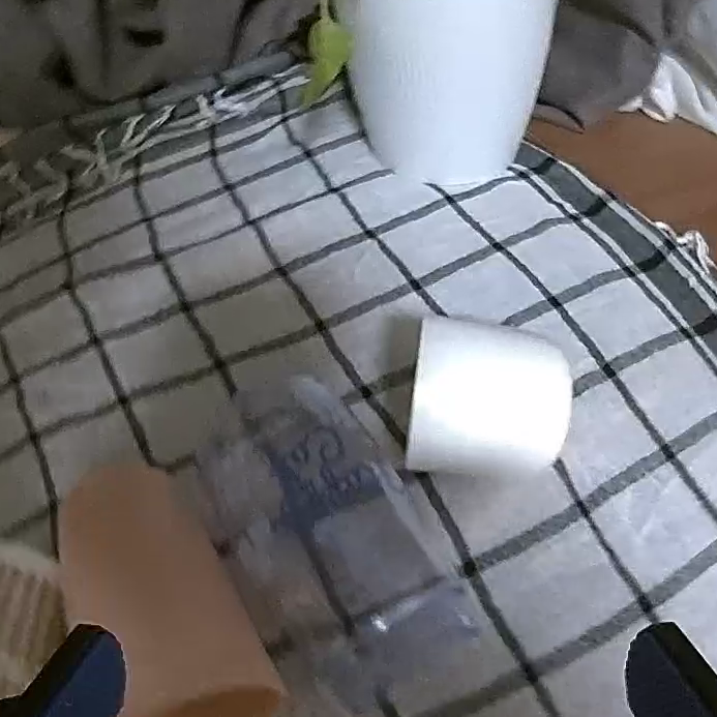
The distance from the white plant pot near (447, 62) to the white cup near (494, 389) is 21 cm.
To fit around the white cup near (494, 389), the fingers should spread 6 cm.
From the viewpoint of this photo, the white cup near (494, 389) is 25 cm away.
